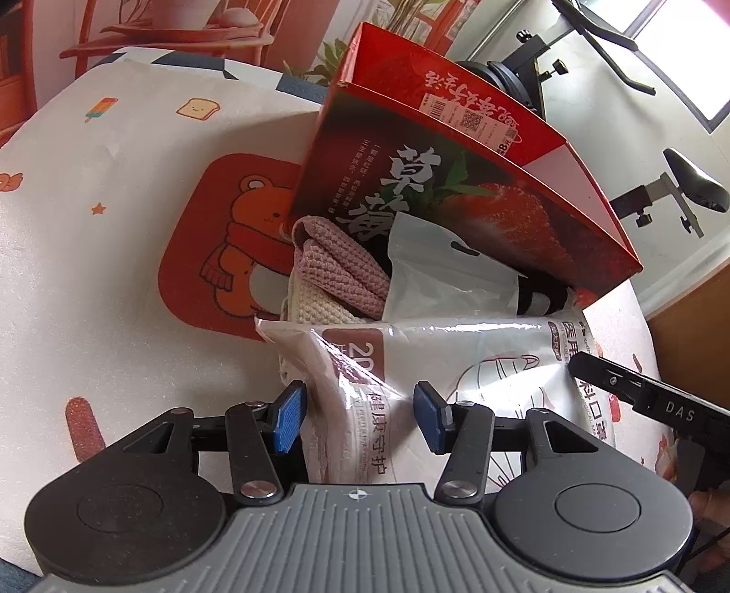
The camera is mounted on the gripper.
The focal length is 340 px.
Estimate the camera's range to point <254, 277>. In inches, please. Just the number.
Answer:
8.6
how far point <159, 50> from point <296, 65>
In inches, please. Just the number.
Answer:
15.9
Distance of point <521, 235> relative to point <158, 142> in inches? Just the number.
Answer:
12.5
